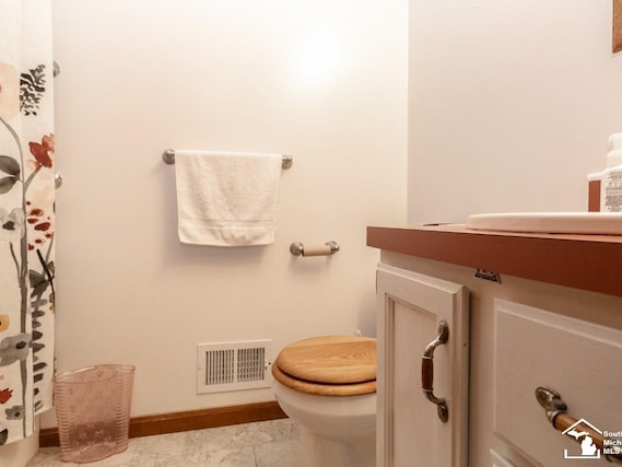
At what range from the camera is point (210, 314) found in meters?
1.56

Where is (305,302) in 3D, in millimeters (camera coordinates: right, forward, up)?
(-23, 1658, -290)

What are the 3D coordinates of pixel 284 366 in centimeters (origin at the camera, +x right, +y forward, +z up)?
(-7, 107, -36)

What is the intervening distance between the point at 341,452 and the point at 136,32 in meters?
1.59

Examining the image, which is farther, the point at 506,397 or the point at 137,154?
the point at 137,154

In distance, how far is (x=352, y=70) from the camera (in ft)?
5.55

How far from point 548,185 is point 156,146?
51.6 inches

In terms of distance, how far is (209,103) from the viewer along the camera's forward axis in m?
1.55

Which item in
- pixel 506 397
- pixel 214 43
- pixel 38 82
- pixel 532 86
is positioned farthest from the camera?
pixel 214 43

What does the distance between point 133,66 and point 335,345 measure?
49.0 inches

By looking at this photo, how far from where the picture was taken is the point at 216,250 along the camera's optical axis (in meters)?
1.57

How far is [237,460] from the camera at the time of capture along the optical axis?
4.43ft

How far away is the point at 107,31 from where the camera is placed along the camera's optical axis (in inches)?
57.2

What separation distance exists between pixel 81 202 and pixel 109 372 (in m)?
0.63

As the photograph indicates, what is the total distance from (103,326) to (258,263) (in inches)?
24.2

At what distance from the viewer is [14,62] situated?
1.17 meters

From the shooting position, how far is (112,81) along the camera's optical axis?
146 centimetres

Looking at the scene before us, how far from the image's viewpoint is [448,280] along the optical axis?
0.56 m

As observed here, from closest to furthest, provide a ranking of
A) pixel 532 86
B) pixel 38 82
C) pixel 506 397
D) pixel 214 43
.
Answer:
pixel 506 397 → pixel 532 86 → pixel 38 82 → pixel 214 43

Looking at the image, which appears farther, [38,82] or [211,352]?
[211,352]

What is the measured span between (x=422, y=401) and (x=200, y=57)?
57.4 inches

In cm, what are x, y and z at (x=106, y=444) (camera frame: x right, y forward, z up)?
(-73, 141, -75)
